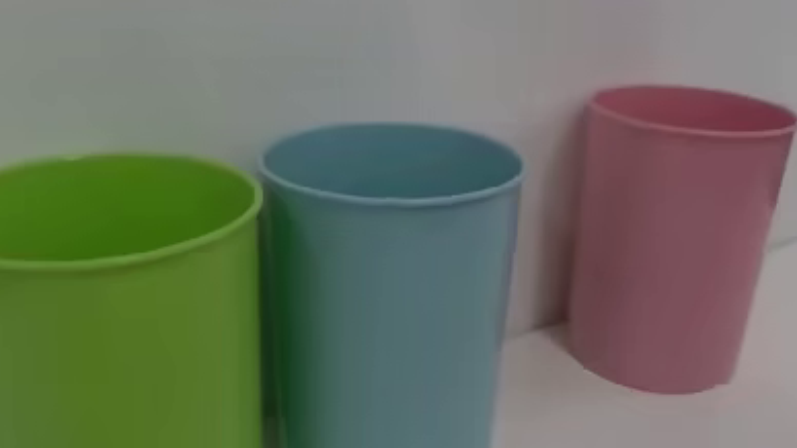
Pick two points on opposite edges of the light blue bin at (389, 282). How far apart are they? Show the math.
Real span ≈ 14.3 cm
Edges: (274, 323), (504, 323)
Span in the image = 504 − 274 = 230 px
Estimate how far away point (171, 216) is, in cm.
49.5
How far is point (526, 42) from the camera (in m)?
0.63
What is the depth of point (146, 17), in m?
0.48
